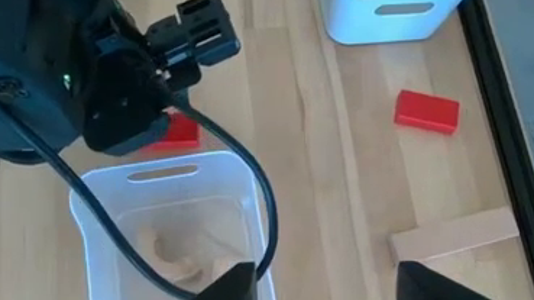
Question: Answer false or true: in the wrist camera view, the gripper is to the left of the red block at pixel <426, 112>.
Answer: true

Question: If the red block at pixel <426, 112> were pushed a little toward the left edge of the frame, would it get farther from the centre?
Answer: no

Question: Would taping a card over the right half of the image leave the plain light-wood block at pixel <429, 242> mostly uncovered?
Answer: no

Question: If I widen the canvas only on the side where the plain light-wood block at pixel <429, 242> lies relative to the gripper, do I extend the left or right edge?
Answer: right

